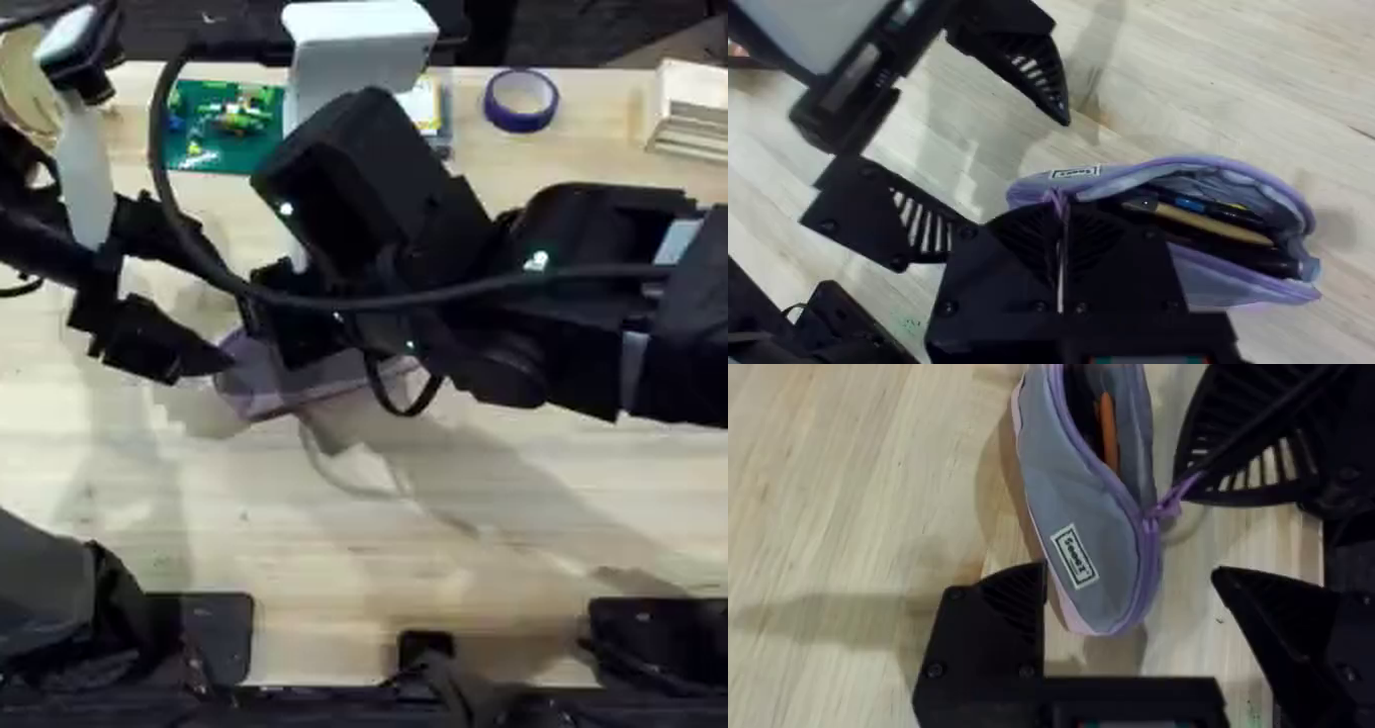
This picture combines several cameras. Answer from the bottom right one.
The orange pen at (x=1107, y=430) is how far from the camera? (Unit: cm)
24.4 centimetres
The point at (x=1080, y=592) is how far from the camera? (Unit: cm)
25.4 centimetres
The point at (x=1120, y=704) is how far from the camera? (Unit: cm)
9.5 centimetres
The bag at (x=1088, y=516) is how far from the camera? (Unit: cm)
23.9 centimetres
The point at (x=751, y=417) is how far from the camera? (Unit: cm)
24.7 centimetres
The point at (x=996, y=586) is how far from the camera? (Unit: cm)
16.4 centimetres
